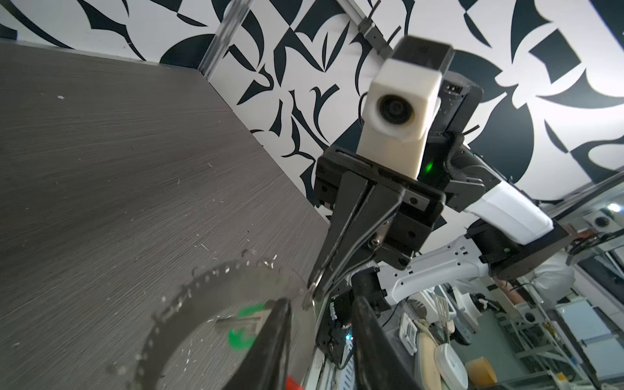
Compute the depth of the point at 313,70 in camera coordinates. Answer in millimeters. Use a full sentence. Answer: The camera is separated from the point at 313,70 by 675 mm.
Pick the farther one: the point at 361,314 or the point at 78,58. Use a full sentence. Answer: Of the point at 361,314 and the point at 78,58, the one farther from the camera is the point at 78,58.
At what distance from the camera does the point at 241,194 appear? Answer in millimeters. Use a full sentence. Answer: Looking through the camera, the point at 241,194 is about 535 mm away.
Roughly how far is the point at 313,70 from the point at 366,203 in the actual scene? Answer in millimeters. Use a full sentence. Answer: The point at 366,203 lies at a distance from the point at 313,70 of about 631 mm.
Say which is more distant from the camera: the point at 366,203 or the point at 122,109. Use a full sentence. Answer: In this photo, of the point at 366,203 and the point at 122,109, the more distant one is the point at 122,109.
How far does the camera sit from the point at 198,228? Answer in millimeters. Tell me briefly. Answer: The point at 198,228 sits 405 mm from the camera.
